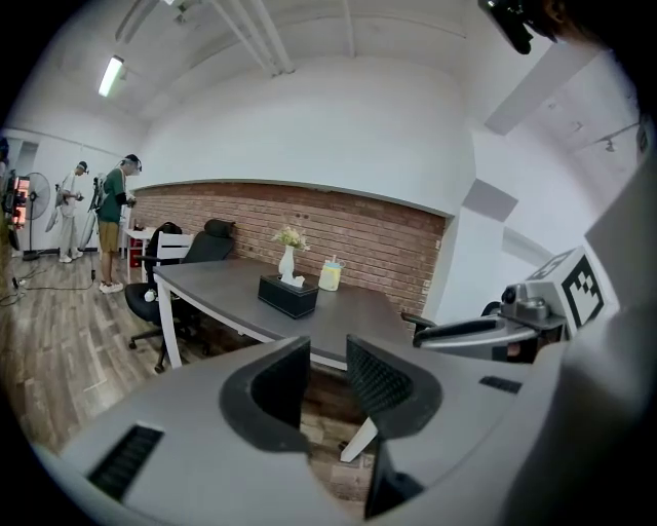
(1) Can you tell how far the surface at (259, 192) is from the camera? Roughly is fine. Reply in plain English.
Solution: 1240 mm from the camera.
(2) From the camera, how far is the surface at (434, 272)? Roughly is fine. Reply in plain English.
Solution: Its depth is about 1081 mm.
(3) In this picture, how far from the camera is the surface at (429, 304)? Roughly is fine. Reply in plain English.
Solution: About 1039 mm.
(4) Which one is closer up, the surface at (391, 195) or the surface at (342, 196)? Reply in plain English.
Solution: That's the surface at (391, 195).
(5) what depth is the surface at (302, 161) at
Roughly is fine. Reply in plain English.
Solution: Close to 1038 mm.
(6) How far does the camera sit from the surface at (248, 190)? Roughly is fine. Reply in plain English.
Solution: 1253 mm, roughly.
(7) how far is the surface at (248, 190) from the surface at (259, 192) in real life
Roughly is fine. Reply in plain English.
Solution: It's about 122 mm.
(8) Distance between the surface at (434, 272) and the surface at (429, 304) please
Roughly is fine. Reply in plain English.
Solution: Best guess: 252 mm.
